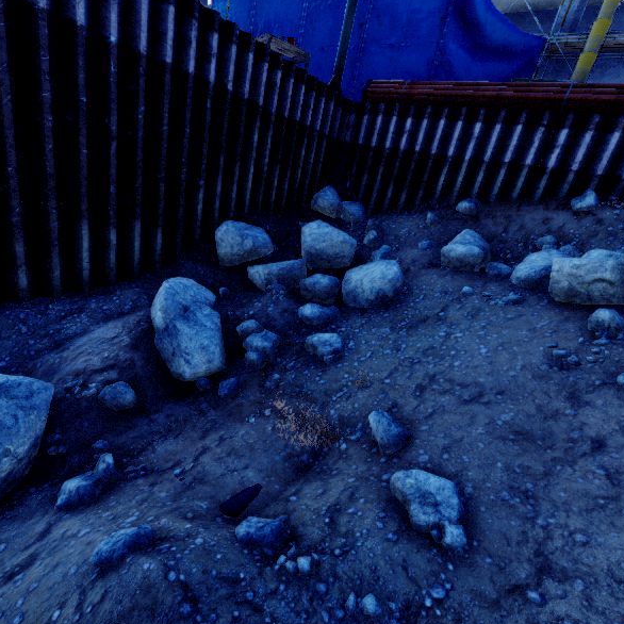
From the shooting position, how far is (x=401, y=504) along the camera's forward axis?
2.99 meters

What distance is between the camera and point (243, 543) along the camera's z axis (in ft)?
9.11

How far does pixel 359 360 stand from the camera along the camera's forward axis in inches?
216

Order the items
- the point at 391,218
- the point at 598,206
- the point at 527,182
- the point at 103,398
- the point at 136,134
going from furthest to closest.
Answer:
the point at 391,218 > the point at 527,182 > the point at 598,206 > the point at 136,134 > the point at 103,398

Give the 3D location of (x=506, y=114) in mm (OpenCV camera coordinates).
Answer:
(5066, -5154, 8993)

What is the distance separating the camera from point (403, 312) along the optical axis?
6.57 metres

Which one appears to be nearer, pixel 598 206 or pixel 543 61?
pixel 598 206

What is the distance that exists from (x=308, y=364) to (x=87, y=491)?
3.37m

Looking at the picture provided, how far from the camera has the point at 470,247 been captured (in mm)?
7502

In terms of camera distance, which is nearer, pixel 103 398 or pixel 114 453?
pixel 114 453

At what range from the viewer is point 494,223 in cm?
900

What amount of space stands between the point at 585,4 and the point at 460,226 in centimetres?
1245

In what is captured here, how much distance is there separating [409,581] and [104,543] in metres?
2.34

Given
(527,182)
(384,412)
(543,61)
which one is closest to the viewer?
(384,412)

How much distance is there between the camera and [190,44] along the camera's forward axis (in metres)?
6.60

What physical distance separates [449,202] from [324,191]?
3806mm

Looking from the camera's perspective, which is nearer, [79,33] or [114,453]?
[114,453]

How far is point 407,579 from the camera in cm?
247

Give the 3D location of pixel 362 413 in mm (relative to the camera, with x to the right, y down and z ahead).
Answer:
(666, 1336, 4501)

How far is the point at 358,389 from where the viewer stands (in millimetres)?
4903

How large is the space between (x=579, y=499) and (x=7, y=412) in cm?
563

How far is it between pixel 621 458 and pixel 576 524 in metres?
0.90

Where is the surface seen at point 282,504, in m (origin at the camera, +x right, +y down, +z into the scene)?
(-0.30, 1.97, 3.48)
